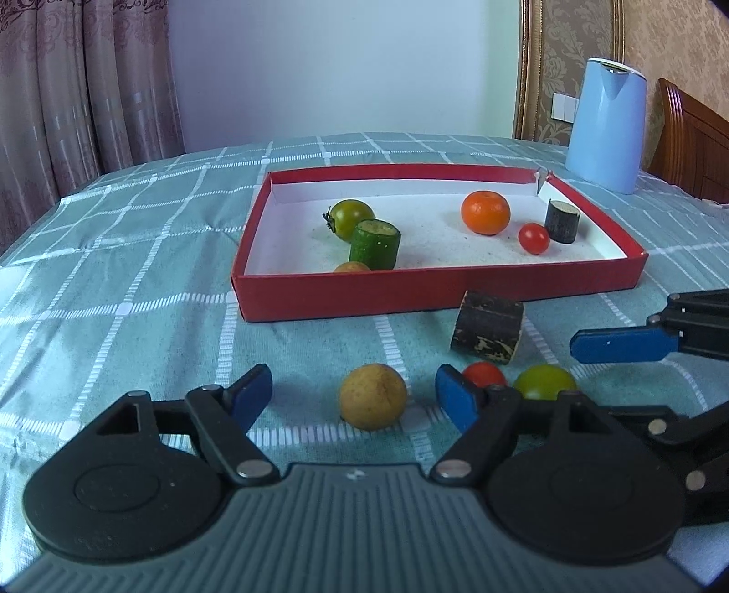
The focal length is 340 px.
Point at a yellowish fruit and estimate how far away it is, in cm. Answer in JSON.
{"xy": [373, 394], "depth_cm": 13.2}
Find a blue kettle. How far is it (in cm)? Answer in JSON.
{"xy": [606, 143], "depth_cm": 42.5}
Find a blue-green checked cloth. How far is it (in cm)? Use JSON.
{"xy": [117, 297], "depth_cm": 21.7}
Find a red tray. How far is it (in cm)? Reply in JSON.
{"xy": [287, 256], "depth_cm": 25.9}
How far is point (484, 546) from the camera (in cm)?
3.9
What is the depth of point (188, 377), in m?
0.164
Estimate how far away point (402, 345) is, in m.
0.186
